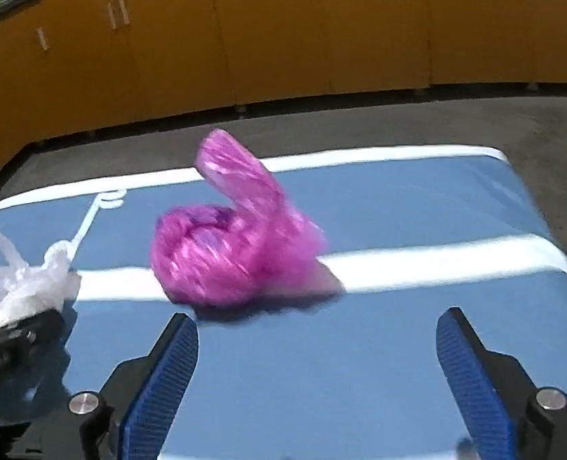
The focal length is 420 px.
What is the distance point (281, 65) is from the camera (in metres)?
1.480

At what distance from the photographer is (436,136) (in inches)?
51.49

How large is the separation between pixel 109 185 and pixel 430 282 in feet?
1.018

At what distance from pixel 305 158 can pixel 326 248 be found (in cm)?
11.7

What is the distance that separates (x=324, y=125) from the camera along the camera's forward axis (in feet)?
4.909

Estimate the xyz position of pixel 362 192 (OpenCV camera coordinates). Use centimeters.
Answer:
(5.9, -2.8, 30.9)

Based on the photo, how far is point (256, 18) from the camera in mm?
1364

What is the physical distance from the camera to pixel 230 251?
0.741 ft

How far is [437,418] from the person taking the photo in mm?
169

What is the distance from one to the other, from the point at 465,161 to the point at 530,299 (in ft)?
0.485

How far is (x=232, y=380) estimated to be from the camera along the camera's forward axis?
0.681 ft

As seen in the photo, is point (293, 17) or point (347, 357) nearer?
point (347, 357)

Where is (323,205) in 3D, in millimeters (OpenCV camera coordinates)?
(29, -18, 305)

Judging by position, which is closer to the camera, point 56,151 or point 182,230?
point 182,230

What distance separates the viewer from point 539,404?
6.7 centimetres

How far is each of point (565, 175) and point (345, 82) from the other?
860mm

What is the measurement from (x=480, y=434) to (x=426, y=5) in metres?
1.514

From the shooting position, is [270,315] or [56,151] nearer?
[270,315]

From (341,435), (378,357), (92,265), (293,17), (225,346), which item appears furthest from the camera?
(293,17)

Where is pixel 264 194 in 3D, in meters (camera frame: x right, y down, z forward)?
(-0.010, -0.019, 0.221)

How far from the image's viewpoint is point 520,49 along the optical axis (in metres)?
1.304

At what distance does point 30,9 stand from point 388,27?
147.3cm

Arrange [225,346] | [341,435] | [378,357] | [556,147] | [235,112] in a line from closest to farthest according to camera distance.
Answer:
[341,435], [378,357], [225,346], [556,147], [235,112]
